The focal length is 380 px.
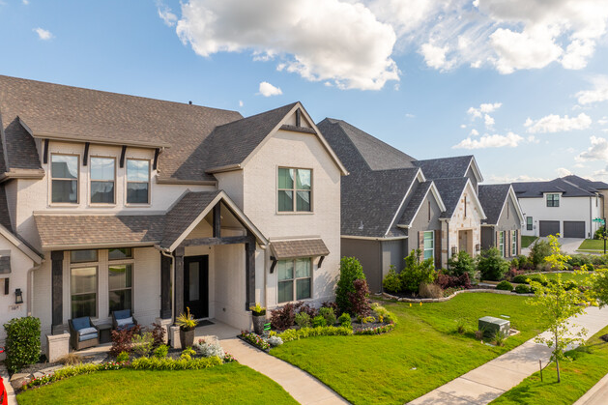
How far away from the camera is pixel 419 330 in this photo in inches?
592

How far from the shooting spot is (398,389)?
9.99 m

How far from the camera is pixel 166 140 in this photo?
667 inches

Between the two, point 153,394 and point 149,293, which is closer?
point 153,394

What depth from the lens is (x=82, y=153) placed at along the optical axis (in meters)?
13.6

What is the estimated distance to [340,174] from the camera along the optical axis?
61.7ft

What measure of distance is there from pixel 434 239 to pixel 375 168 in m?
7.76

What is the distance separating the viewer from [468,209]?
27.2m

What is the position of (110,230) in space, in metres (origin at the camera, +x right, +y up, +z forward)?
(-6.78, -0.98, 13.40)

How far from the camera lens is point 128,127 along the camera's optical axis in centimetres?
1603

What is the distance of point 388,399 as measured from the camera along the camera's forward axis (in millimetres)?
9418

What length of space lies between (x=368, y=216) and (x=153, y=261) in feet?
43.5

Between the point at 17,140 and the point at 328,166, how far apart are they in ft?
39.7

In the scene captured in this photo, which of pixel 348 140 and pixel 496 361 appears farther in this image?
pixel 348 140

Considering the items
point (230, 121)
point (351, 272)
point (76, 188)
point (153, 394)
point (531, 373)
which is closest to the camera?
point (153, 394)

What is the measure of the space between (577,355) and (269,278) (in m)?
11.1

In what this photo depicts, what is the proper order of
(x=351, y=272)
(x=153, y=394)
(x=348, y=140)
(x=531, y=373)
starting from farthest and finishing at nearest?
1. (x=348, y=140)
2. (x=351, y=272)
3. (x=531, y=373)
4. (x=153, y=394)

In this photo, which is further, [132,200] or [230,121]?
[230,121]

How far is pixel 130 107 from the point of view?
1769 cm

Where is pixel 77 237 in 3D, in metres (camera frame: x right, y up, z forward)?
(-7.40, -1.14, 12.50)

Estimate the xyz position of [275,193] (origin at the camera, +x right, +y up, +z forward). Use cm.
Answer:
(-118, 37, 1604)

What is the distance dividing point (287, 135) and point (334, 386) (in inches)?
400

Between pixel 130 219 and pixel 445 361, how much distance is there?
11928 mm
